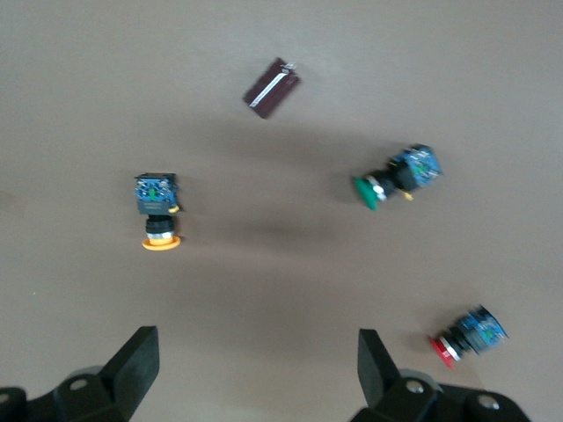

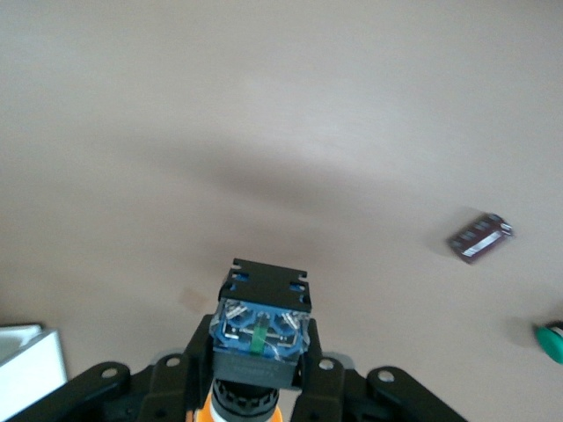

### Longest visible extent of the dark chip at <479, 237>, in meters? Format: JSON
{"estimate_m": 0.057}

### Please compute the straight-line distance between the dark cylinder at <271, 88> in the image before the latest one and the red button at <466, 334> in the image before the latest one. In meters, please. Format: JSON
{"estimate_m": 0.351}

